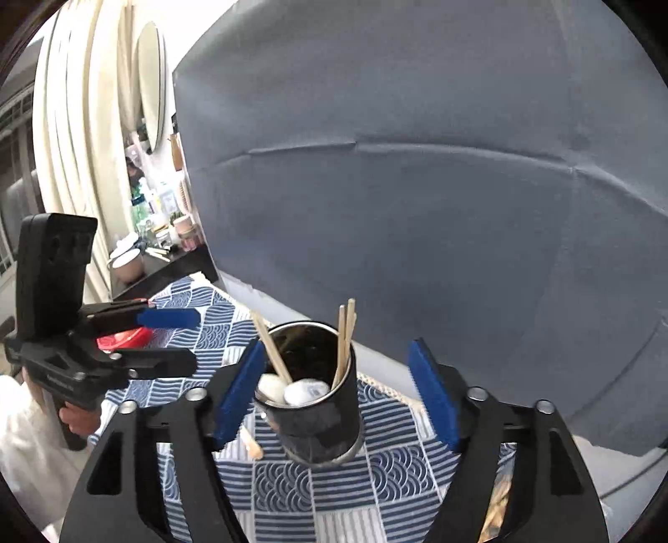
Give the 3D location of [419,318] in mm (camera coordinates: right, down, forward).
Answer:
(105, 49, 298)

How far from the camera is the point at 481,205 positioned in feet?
0.61

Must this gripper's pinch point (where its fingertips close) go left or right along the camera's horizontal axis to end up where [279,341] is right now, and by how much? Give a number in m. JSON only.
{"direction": "left", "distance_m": 0.055}

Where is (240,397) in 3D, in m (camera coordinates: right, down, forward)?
(-0.034, 0.045, 0.084)

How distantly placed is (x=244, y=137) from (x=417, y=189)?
0.29m

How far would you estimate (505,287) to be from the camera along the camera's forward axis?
0.668 feet

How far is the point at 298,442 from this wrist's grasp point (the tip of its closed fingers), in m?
0.16

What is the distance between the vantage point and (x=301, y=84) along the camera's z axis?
9.45 inches

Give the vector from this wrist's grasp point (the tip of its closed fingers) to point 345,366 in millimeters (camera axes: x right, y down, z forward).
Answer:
(9, 41, 84)

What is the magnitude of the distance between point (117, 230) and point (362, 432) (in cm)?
132.3

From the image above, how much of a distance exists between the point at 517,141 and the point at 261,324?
278 mm

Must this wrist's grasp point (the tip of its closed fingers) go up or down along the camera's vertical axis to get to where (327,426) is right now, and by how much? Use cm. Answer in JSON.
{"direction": "down", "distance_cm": 9.5}

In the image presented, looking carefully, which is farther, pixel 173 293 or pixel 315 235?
pixel 173 293

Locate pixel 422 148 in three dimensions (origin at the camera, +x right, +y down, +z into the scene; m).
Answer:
(0.079, -0.114, 0.197)

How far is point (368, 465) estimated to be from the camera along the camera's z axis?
25.0 centimetres

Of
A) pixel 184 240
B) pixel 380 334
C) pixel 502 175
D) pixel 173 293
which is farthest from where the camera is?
pixel 184 240

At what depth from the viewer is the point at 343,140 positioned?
0.25 metres

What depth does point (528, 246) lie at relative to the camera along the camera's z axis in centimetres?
17.1

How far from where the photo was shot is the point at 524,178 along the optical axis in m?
0.15

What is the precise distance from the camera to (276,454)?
0.27m

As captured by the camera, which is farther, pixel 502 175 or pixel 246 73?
pixel 246 73

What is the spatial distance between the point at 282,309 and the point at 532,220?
47.6 cm

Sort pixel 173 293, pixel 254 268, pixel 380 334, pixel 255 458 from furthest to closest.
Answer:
1. pixel 173 293
2. pixel 254 268
3. pixel 380 334
4. pixel 255 458

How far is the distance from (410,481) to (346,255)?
299mm

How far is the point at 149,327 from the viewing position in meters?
0.18

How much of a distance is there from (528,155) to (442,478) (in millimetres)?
343

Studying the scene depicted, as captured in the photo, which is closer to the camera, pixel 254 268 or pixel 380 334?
pixel 380 334
